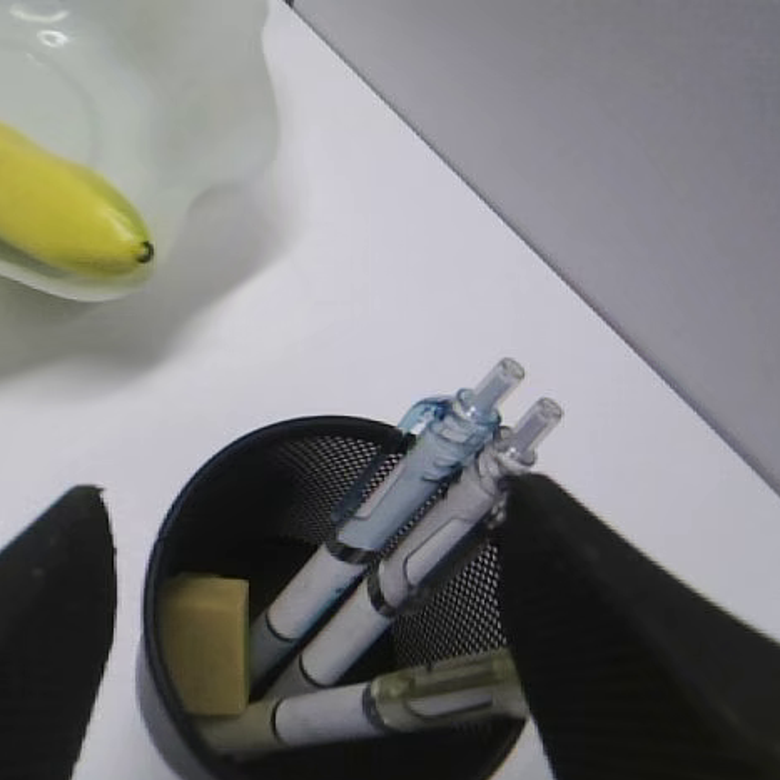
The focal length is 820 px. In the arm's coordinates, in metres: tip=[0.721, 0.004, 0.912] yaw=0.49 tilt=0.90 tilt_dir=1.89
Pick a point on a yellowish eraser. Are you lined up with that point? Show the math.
Yellowish eraser: pixel (204, 640)
Where the gripper would land if lowered straight down: (238, 626)
Gap right in the image: about -0.007 m
Gap up in the image: about -0.002 m
Image right, in the arm's axes = (cos(yaw), sin(yaw)) = (cos(0.49), sin(0.49)) = (0.882, 0.471)
Image up, in the arm's axes = (-sin(yaw), cos(yaw)) = (-0.471, 0.882)
Move = gap right * image right + gap up * image up = -0.007 * (0.882, 0.471) + (-0.002) * (-0.471, 0.882) = (-0.005, -0.005) m
Target = tip + move = (0.721, 0.004) + (-0.005, -0.005) = (0.716, -0.001) m
Length of the move = sqrt((-0.005)^2 + (-0.005)^2) = 0.007 m
Lined up (within 0.02 m)? 0.007 < 0.02, so yes
